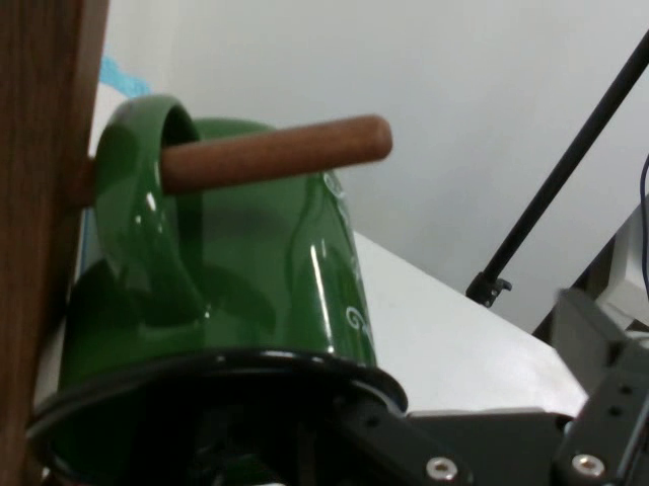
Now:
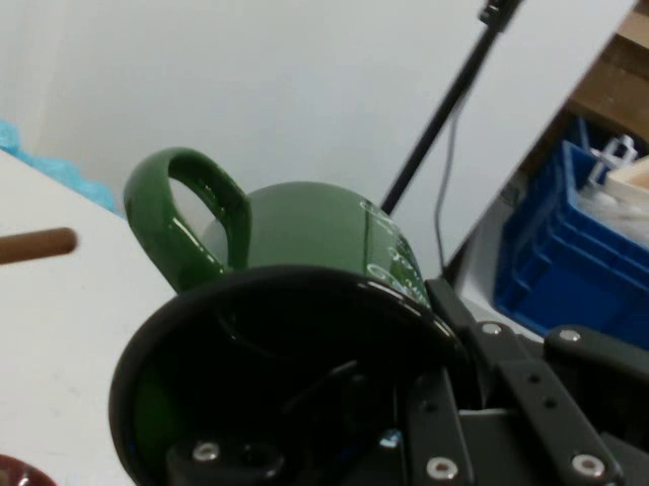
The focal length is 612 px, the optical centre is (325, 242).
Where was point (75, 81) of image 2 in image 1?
[201, 41]
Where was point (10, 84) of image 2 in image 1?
[137, 44]
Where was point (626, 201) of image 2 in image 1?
out of view
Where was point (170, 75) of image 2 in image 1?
[301, 30]
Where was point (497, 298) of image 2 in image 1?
out of view
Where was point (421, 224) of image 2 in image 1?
[579, 194]
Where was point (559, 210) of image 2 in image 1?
out of view
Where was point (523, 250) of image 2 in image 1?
out of view
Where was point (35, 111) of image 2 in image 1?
[161, 75]
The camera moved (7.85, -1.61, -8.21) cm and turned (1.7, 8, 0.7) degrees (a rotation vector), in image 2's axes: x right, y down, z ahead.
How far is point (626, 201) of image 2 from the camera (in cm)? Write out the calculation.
Same point in image 1: out of view, so can't triangulate
Depth ≈ 106.7 cm
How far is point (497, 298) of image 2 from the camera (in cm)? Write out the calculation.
Same point in image 1: out of view, so can't triangulate
Depth ≈ 108.5 cm
